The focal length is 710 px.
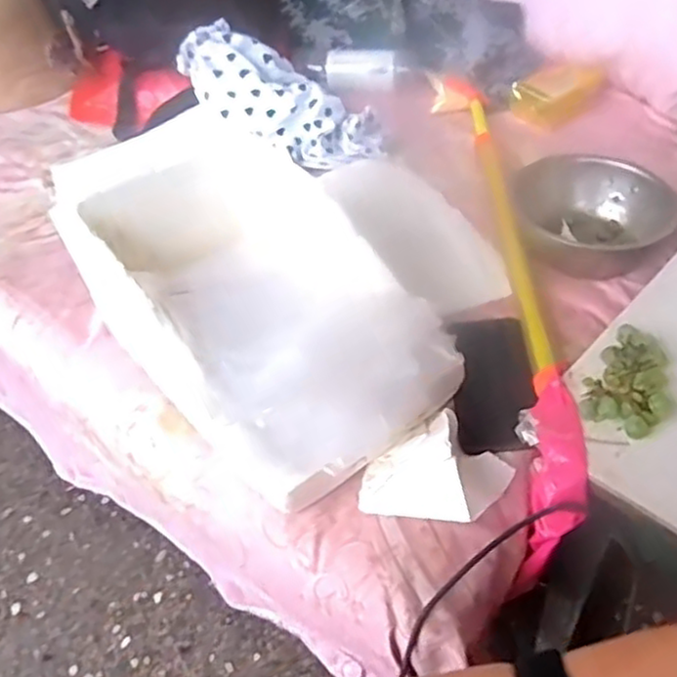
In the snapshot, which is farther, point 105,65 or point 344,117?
point 105,65

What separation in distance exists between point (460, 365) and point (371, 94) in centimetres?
58.6

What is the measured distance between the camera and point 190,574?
102.5 cm

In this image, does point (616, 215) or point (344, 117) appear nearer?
point (616, 215)

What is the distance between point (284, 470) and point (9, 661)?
2.053 feet

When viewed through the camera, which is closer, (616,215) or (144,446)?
(144,446)

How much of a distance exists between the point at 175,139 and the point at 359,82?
11.28 inches

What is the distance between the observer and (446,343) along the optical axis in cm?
63.8

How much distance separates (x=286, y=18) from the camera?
117.5 centimetres

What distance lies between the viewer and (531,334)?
69.7 centimetres

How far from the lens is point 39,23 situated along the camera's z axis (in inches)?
48.23

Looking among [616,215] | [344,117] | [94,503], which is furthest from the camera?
[94,503]

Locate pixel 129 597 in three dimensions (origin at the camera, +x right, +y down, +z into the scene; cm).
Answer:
(-28.1, 35.8, 101.4)

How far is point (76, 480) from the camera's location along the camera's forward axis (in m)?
1.046

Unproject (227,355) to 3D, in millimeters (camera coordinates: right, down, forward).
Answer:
(-86, 14, 590)

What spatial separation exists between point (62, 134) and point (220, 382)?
0.684 meters

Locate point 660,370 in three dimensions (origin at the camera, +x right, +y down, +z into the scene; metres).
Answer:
(0.280, 0.028, 0.586)

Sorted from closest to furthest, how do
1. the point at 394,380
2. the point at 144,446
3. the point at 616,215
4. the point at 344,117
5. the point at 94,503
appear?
the point at 394,380 → the point at 144,446 → the point at 616,215 → the point at 344,117 → the point at 94,503

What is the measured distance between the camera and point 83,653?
97.2 cm

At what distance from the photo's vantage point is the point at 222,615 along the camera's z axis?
981 mm

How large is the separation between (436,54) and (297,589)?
31.86 inches

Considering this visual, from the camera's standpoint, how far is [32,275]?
0.875 meters

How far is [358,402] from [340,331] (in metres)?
0.060
